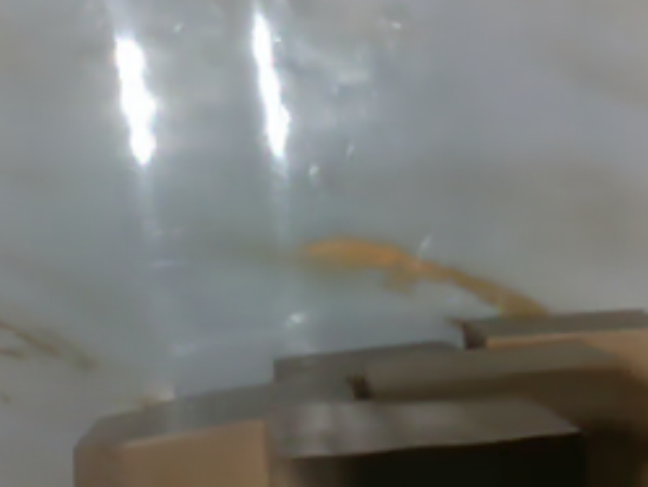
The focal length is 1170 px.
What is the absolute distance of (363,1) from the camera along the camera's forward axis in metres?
0.39

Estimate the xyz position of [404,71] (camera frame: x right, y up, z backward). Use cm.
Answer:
(2.6, 5.6, -38.8)

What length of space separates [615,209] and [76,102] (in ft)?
0.59

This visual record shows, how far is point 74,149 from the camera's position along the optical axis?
38.5cm

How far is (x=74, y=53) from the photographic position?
38.5 cm

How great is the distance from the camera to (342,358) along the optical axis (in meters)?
0.38

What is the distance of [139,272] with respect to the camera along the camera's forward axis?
0.39m

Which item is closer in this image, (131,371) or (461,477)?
(461,477)

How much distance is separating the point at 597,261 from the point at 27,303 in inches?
7.43

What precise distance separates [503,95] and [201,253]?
0.368 feet

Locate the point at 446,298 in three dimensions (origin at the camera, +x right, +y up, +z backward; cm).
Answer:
(4.1, -1.8, -39.0)

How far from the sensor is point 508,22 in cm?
38.8

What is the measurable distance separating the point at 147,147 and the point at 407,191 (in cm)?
8.7

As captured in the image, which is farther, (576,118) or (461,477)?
(576,118)

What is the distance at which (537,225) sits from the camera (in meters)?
0.39

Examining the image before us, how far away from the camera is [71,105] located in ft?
1.26

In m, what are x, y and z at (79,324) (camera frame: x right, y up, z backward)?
(-0.081, -0.027, -0.387)

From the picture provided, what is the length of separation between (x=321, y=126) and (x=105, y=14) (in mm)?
79

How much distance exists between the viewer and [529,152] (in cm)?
38.9

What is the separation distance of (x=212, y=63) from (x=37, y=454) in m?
0.14
